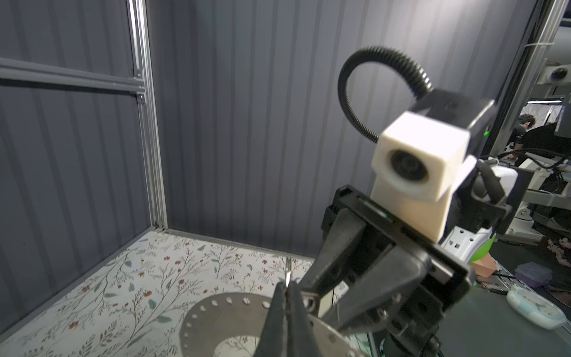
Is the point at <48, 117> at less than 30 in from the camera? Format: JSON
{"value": true}
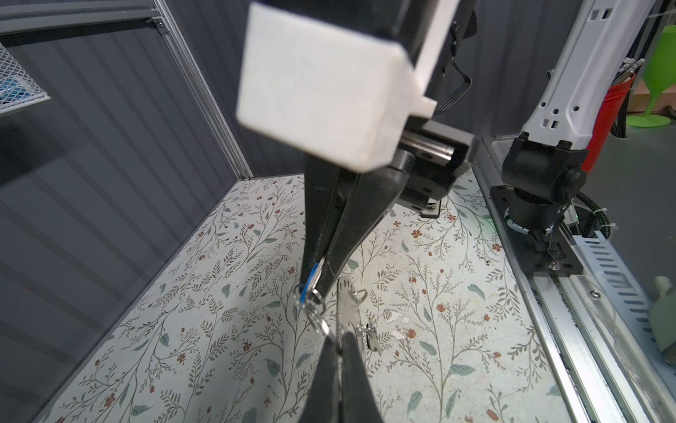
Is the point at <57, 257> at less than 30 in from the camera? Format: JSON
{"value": true}
